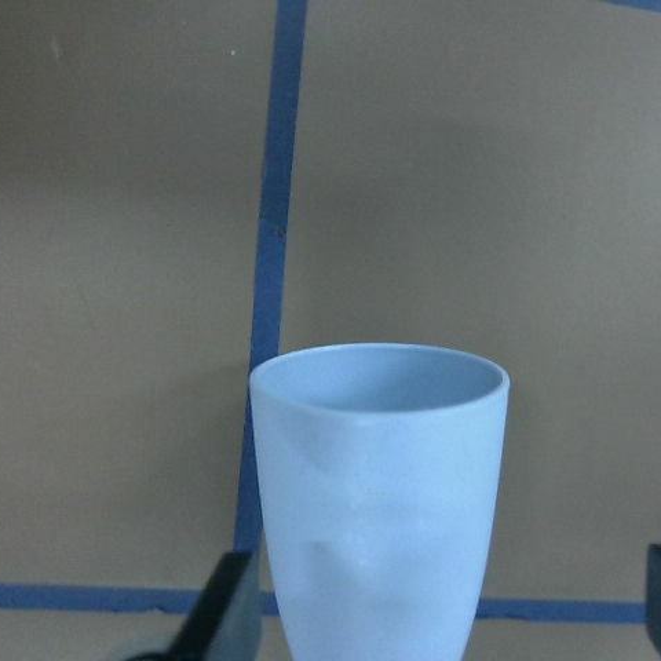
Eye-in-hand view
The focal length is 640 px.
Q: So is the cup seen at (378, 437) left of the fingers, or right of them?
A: Left
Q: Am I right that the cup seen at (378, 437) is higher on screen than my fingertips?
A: Yes
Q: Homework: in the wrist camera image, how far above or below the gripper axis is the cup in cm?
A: 2.9 cm up
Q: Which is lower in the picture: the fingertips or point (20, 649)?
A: Point (20, 649)
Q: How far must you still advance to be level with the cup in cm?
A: 1.3 cm
